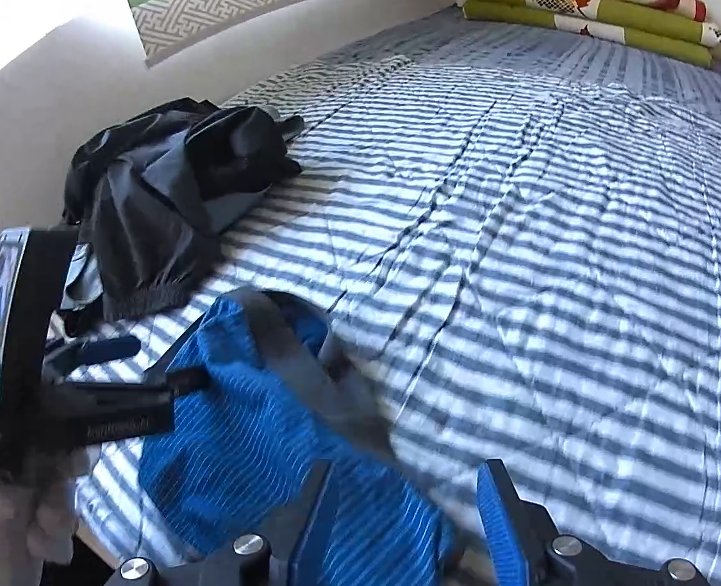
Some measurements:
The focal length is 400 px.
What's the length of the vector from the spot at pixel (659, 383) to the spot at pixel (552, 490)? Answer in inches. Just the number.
3.9
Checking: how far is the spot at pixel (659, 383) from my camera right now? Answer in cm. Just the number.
18.4
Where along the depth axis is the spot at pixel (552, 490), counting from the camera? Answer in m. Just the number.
0.165
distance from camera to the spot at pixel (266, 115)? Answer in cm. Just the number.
37.9
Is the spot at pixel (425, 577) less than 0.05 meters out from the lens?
no
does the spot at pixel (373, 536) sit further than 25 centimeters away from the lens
no
